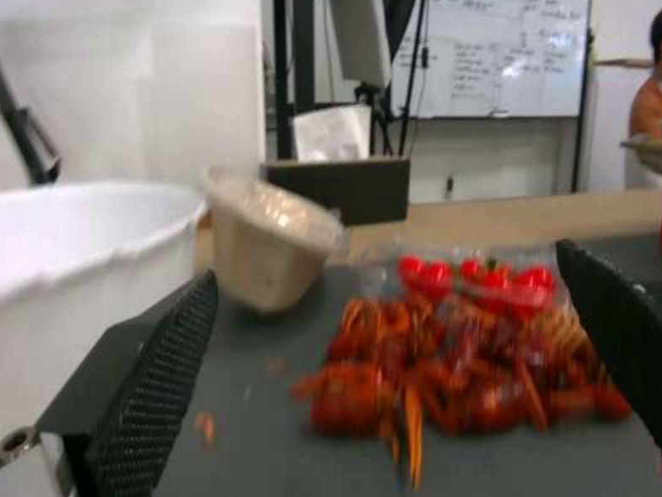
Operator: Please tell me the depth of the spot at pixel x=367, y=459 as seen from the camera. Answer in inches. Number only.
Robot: 9.1
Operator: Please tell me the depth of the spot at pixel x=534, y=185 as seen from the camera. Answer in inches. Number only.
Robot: 124.5
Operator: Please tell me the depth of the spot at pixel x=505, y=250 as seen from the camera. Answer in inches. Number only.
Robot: 20.6
